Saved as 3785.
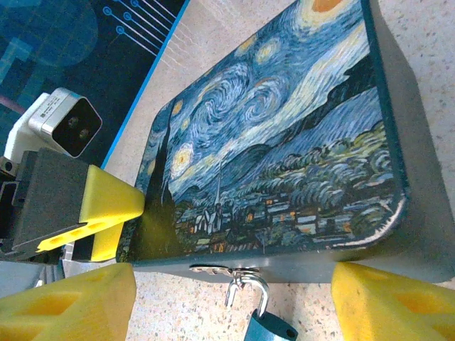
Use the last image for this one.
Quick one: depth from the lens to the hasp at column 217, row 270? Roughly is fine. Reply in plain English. That's 12 cm.
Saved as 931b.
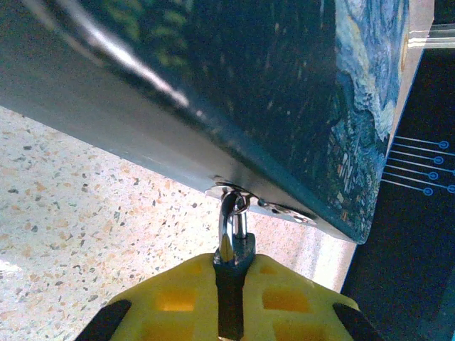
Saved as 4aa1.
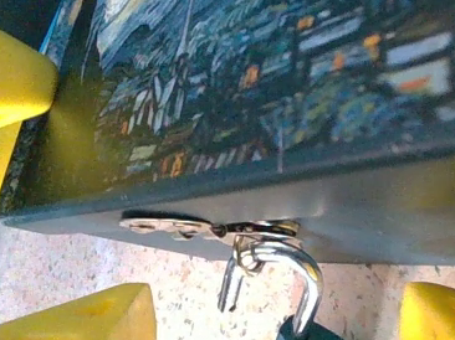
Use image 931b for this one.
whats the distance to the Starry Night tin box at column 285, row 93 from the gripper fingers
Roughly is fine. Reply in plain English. About 6 cm straight-line.
